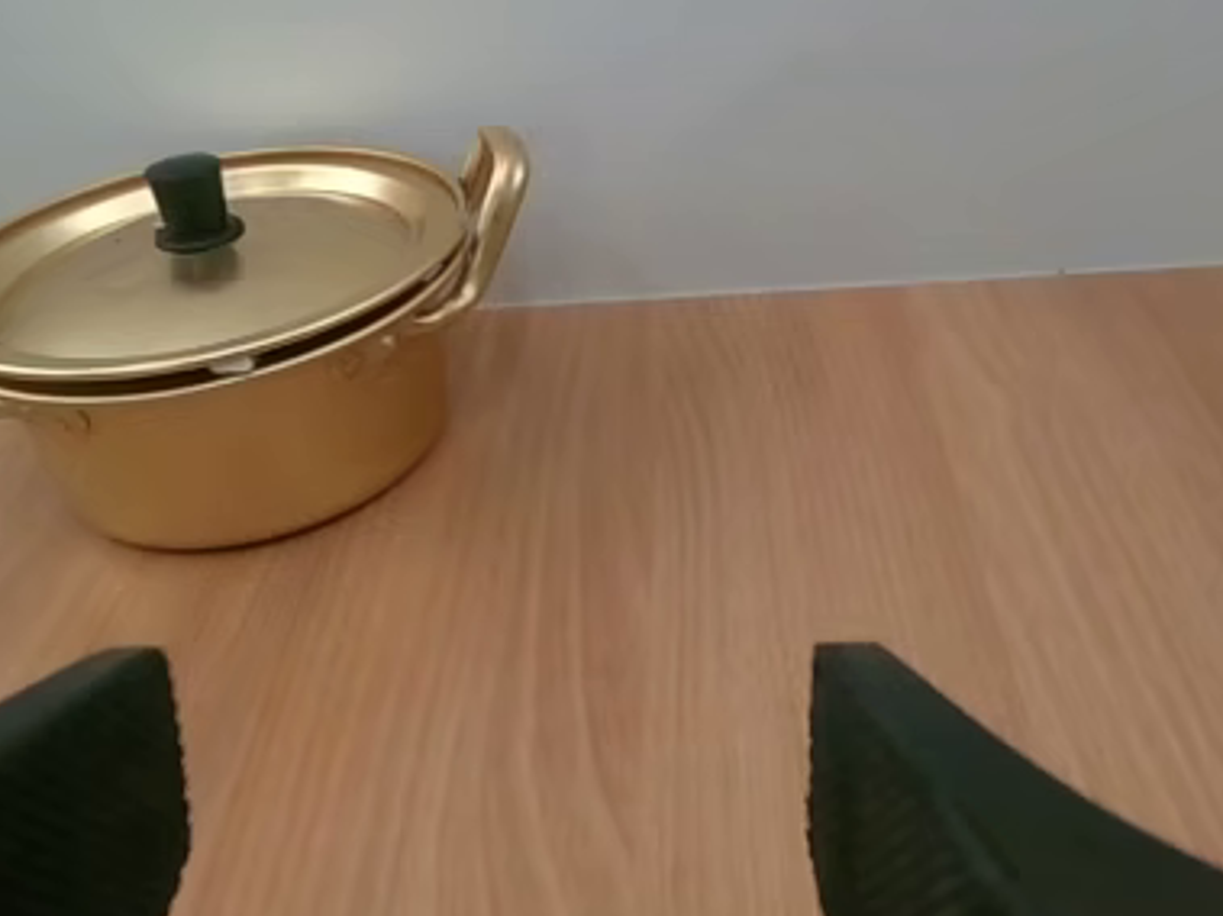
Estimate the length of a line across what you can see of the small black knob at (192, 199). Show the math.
Actual size ≈ 2.8 cm
Opposite edges: (184, 157), (203, 249)
Size in pixels = √((203 − 184)² + (249 − 157)²) = 94 px
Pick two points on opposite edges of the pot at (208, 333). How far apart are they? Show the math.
Actual size ≈ 11.8 cm
Opposite edges: (172, 160), (205, 546)
Size in pixels = √((205 − 172)² + (546 − 160)²) = 387 px
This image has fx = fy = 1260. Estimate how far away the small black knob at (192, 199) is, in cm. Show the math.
Depth = focal length × actual size ÷ size in pixels = 1260 × 2.8 ÷ 94 = 37.5 cm
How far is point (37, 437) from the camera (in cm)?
36.6
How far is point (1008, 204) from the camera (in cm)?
47.5
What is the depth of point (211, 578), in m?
0.373
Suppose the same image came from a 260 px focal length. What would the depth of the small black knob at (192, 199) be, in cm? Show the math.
Depth = focal length × actual size ÷ size in pixels = 260 × 2.8 ÷ 94 = 7.7 cm
